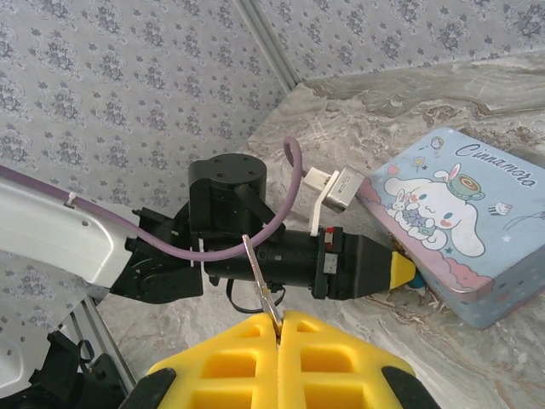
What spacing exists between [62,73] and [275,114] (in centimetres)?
44.7

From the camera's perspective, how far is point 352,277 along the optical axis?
303 millimetres

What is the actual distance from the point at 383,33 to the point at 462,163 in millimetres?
441

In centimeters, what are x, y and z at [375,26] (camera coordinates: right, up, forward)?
(20.1, 35.0, 64.9)

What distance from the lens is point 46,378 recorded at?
1.183ft

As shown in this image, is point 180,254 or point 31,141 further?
point 31,141

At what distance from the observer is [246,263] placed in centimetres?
31.3

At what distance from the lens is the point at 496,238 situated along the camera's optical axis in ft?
0.848

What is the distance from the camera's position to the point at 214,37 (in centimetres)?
77.3

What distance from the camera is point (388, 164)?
0.378m

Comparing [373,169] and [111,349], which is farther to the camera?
[111,349]

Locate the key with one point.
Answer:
(258, 276)

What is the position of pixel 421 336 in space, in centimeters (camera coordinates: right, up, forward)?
(14.0, -12.5, 31.3)

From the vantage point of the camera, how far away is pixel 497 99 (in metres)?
0.464

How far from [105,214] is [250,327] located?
0.789ft

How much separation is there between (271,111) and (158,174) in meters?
0.356

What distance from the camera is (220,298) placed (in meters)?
0.487

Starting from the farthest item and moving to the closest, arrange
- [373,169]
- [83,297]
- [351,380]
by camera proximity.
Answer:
[83,297]
[373,169]
[351,380]
